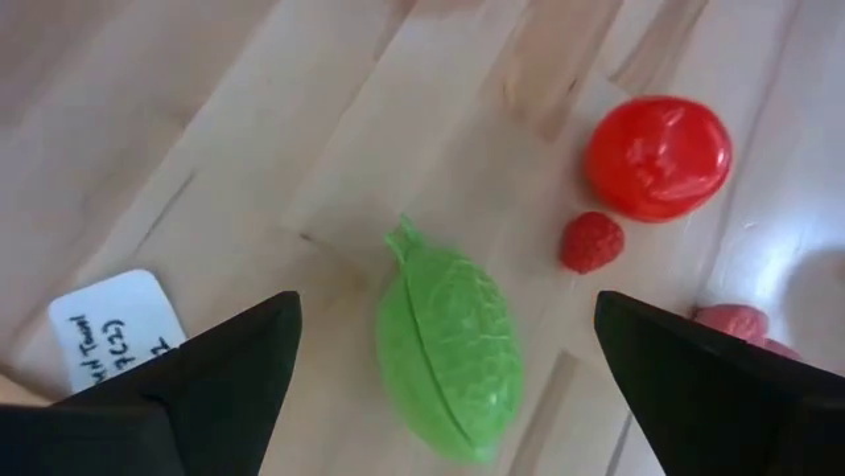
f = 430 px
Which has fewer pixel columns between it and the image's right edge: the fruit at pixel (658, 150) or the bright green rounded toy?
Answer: The fruit
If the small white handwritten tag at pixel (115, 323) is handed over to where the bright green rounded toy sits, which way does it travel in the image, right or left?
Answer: Right
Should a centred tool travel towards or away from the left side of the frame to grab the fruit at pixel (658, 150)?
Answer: Away from
